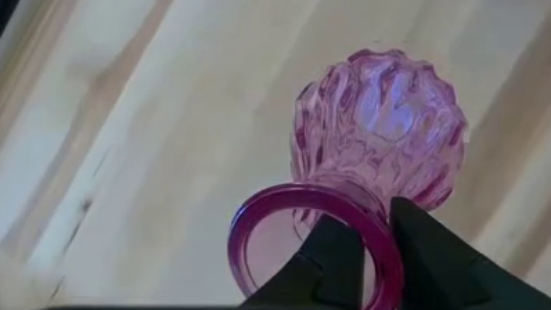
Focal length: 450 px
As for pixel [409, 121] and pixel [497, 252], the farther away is pixel [497, 252].
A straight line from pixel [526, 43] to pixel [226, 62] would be 20.4 centimetres long.
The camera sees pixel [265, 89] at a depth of 31.3 centimetres.
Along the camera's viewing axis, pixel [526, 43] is 27.7 centimetres out.
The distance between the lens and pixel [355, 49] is 29.8 centimetres.
